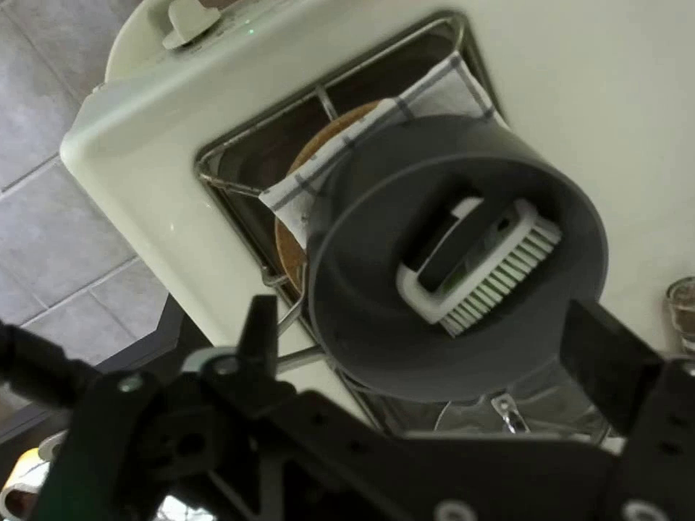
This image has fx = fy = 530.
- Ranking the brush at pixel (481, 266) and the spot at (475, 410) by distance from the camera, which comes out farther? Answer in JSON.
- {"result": "spot at (475, 410)"}
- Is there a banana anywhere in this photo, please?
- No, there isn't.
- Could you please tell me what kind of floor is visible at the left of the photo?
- It is a floor of greyish tiles with lighter lines between them.
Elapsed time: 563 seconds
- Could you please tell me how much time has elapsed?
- The elapsed time is 563 seconds.
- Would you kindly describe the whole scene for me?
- A dark grey pot with a white and dark scrubbing brush inside sits over a metal rack on a cream-coloured stove-like unit. A white cloth with dark stripes and a round brown object are partly tucked beneath the pot. Black gripper parts fill the bottom of the view, and a tiled floor shows at the left.
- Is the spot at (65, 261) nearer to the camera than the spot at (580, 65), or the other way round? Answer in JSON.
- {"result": "spot at (580, 65)"}
